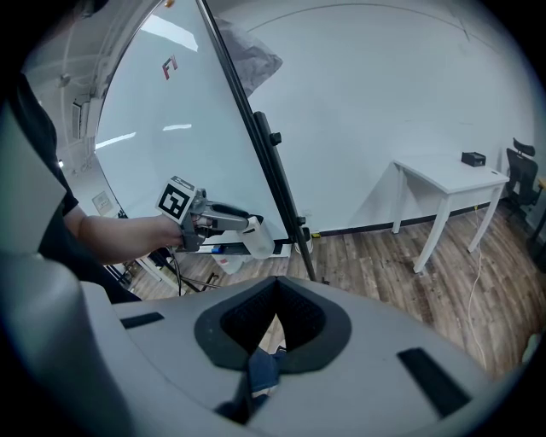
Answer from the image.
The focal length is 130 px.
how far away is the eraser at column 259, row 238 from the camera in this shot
Roughly 31.9cm.
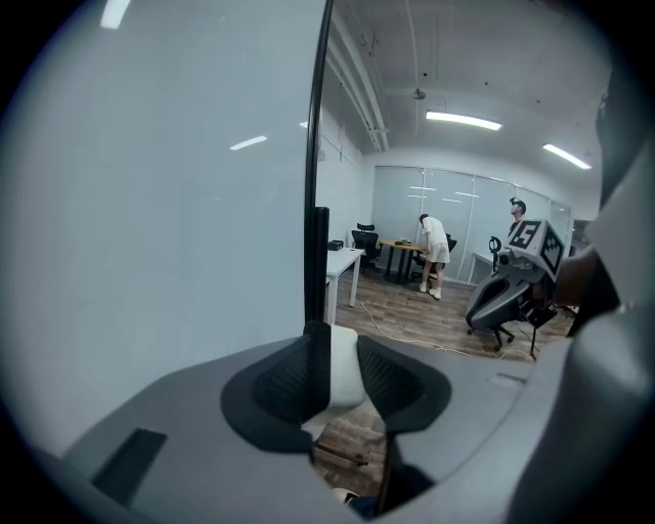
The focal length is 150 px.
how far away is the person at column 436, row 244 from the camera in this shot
Roughly 224.8cm.
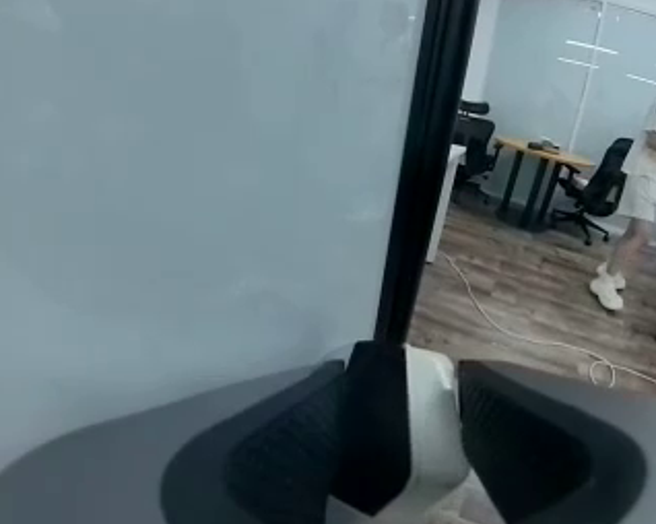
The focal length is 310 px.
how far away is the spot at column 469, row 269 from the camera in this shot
Roughly 195.1cm.
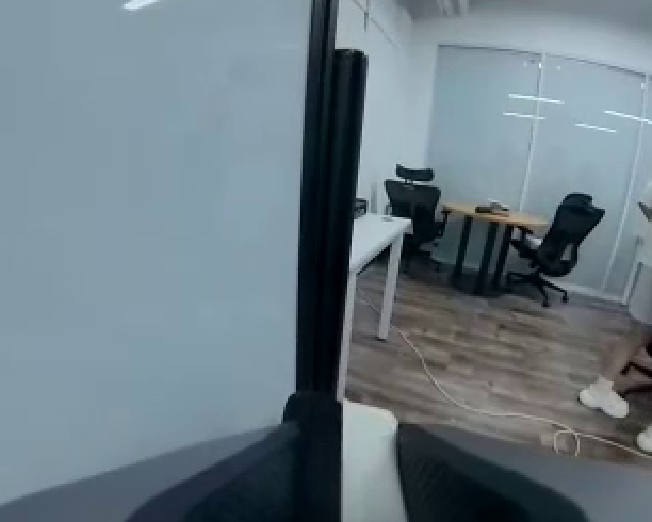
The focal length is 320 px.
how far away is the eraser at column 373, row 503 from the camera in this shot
Roughly 8.6cm.
